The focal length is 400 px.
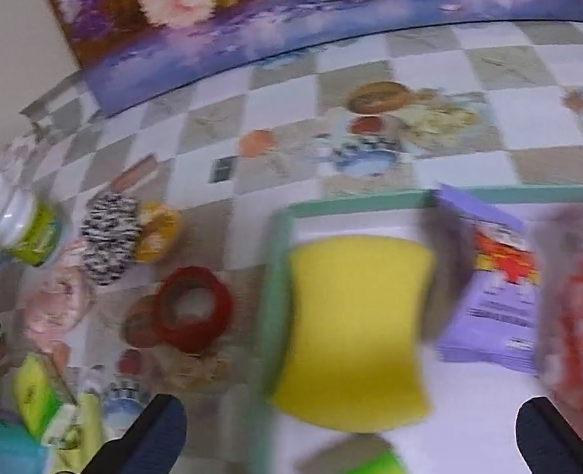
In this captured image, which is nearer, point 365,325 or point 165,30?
point 365,325

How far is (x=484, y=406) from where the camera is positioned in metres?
0.168

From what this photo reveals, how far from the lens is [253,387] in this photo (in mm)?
219

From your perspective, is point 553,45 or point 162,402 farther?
point 553,45

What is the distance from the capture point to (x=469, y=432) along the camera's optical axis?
0.164 metres

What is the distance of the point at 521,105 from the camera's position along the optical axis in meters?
0.254

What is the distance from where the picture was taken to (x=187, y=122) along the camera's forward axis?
1.221 ft

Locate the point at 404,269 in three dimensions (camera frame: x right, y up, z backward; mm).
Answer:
(55, -16, -187)

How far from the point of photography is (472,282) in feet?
0.538

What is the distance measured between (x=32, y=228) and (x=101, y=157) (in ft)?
0.424

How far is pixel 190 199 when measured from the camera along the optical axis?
313mm

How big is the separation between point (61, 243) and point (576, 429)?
0.424m

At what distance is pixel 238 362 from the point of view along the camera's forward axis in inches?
9.07

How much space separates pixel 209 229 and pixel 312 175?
8.5 centimetres

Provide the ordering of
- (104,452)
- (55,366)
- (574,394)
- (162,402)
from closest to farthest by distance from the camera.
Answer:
(104,452) < (162,402) < (574,394) < (55,366)

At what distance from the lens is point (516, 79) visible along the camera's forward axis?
0.268 metres

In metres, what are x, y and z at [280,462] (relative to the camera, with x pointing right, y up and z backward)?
(-0.009, -0.119, -0.188)

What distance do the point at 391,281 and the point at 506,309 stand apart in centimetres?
5.7

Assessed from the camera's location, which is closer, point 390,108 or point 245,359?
point 245,359

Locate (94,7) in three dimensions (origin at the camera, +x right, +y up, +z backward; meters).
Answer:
(-0.224, 0.255, -0.347)

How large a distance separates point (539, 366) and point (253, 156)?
9.79 inches

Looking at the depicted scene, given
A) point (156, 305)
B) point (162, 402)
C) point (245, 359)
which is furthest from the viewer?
point (156, 305)

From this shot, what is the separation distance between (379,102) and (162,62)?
0.248 meters
